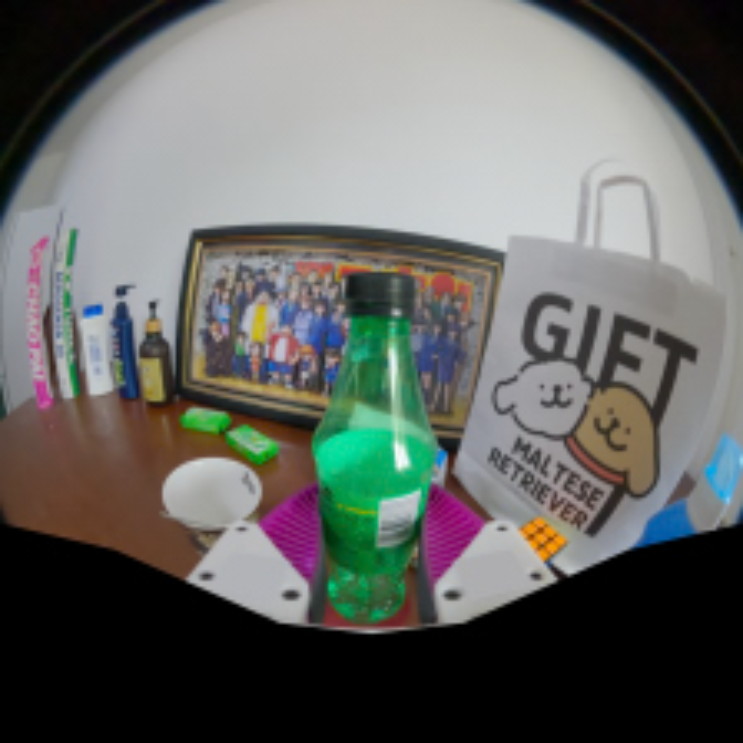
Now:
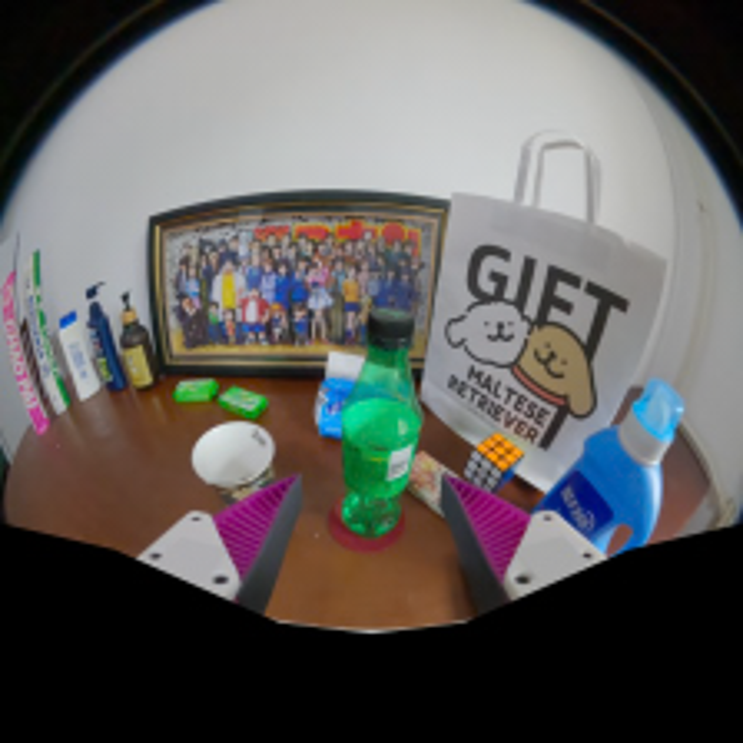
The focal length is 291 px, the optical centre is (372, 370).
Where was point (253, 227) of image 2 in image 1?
[296, 260]
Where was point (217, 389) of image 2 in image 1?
[228, 424]
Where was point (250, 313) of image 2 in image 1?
[279, 351]
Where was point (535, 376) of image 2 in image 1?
[593, 449]
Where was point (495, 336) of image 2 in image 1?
[551, 402]
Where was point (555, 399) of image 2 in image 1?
[613, 477]
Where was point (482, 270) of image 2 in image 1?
[540, 323]
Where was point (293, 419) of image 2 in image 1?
[303, 474]
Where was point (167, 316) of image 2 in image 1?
[193, 338]
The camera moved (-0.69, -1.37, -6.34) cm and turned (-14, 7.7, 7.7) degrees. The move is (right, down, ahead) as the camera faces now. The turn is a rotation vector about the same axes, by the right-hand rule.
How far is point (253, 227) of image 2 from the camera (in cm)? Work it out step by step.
In image 1: (296, 260)
Lens distortion: too large to triangulate
Depth by eye ≈ 46.0 cm
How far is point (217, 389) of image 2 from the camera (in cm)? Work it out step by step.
In image 1: (228, 424)
Lens distortion: too large to triangulate
Depth by eye ≈ 49.9 cm
